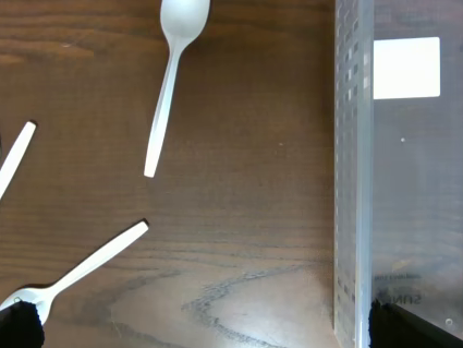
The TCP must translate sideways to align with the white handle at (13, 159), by 0.159 m to the left.
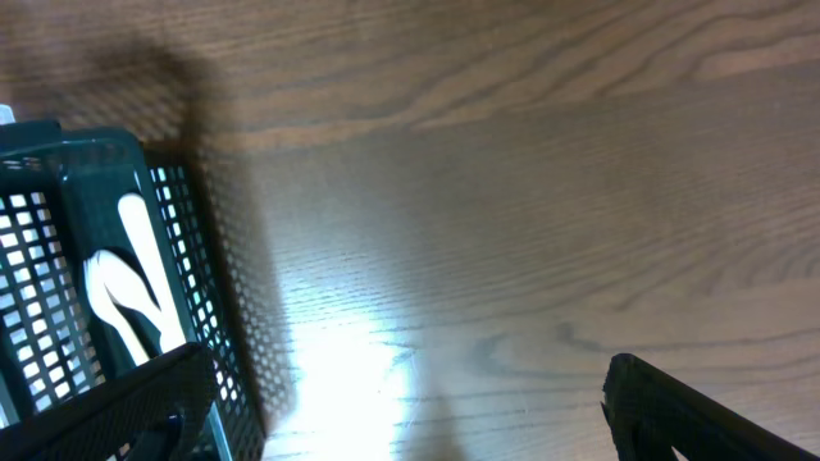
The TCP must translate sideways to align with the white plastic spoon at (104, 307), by 0.239 m to the left.
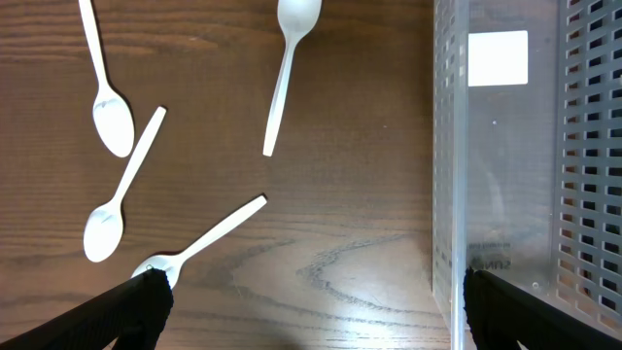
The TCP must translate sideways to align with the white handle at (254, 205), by 0.055 m to the left.
